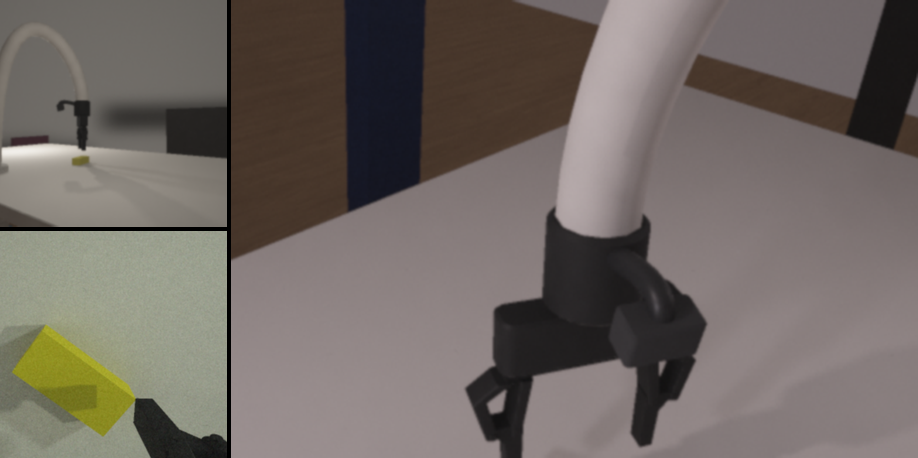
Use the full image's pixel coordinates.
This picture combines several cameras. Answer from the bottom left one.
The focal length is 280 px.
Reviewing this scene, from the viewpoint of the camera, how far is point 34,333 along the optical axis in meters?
0.186

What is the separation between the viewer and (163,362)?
20.4cm

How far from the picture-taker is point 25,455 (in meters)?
0.206

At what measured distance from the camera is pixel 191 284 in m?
0.194

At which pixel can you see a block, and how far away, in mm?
(74, 381), 172 mm
